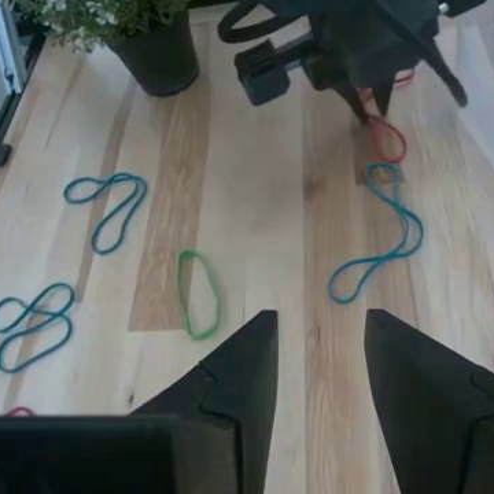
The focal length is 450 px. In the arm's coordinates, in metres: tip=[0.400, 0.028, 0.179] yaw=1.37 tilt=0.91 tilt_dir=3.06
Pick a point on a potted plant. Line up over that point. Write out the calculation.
Potted plant: pixel (139, 26)
Going straight down, the gripper lands at: (346, 442)
Offset right in the image ≈ -0.145 m
Offset up in the image ≈ 0.312 m
Image right, in the arm's axes = (cos(yaw), sin(yaw)) = (cos(1.37), sin(1.37)) = (0.199, 0.980)
Image up, in the arm's axes = (-sin(yaw), cos(yaw)) = (-0.980, 0.199)
Move = offset right · image right + offset up · image up = -0.145 · (0.199, 0.980) + 0.312 · (-0.980, 0.199) = (-0.335, -0.080) m
Goal = tip + move = (0.400, 0.028) + (-0.335, -0.080) = (0.065, -0.052) m
Length of the move = √((-0.335)² + (-0.080)²) = 0.344 m
Lined up to begin with (within 0.02 m)? 0.344 ≥ 0.02, so no
